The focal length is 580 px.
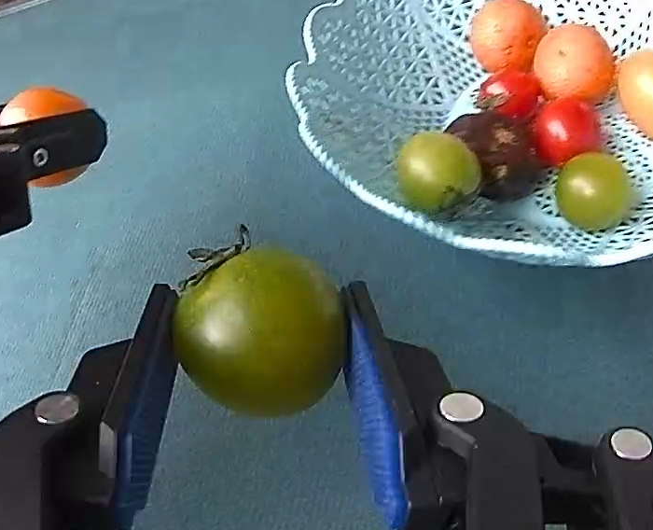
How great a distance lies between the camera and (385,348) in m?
0.099

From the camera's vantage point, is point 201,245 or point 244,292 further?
point 201,245

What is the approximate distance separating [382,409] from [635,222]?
0.153 metres

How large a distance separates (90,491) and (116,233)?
21.7 cm

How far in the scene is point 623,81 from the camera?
8.34 inches

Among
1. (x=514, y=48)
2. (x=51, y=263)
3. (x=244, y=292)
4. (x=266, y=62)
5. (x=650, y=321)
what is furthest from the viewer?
(x=266, y=62)

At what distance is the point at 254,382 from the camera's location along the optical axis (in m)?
0.106

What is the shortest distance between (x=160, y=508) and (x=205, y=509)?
0.055 ft

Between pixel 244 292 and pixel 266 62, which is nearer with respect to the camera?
pixel 244 292

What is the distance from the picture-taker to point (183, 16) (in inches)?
15.55

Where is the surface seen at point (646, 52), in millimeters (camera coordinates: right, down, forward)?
(140, -82, 206)

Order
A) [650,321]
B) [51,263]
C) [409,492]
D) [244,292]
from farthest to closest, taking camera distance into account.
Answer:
[51,263] > [650,321] > [244,292] > [409,492]

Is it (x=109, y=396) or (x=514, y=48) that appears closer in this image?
(x=109, y=396)

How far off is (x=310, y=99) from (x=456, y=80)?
0.098 meters

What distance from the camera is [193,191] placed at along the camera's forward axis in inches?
10.81

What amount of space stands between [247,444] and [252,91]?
203mm

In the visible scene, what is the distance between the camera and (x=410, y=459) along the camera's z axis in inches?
3.03

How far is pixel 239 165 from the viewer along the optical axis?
0.279 m

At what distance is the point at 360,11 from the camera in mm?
255

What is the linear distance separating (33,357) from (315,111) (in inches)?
6.46

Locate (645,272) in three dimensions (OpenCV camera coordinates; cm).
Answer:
(11.9, 0.8, 19.2)

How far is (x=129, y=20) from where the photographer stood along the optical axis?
41.4 centimetres

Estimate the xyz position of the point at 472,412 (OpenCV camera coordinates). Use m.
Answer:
(0.022, 0.022, 0.082)
